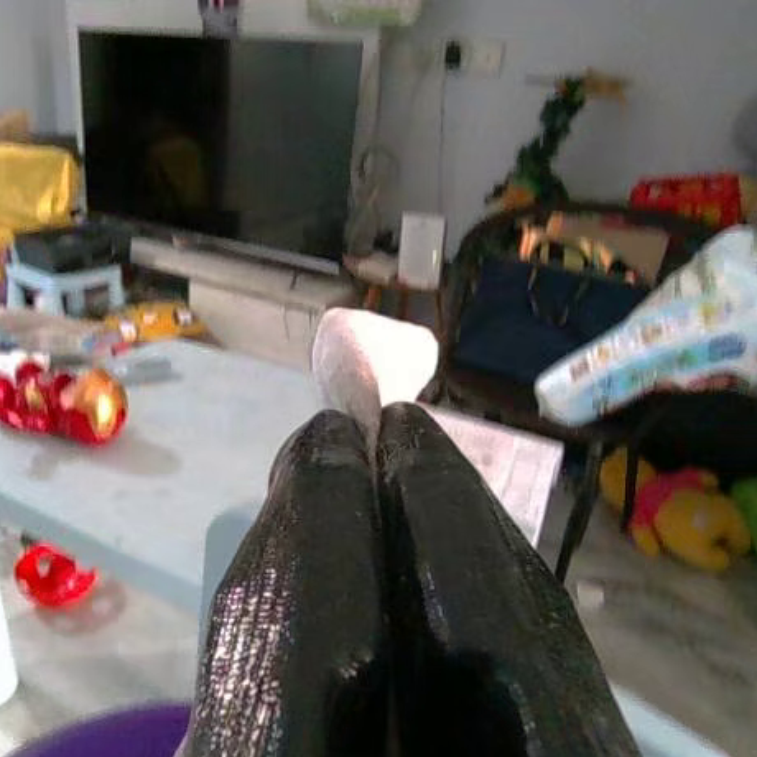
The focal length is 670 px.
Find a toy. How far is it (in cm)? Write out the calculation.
Pixel: (81, 407)
Edges: (51, 432), (58, 374)
Span in pixels = √((58 − 51)² + (432 − 374)²) = 58 px
True span ≈ 7.9 cm
Depth = focal length × true span / span in pixels = 670 × 7.9 / 58 = 91.3 cm
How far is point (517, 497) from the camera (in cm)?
86.0
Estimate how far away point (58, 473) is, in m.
0.84
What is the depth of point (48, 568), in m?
1.27
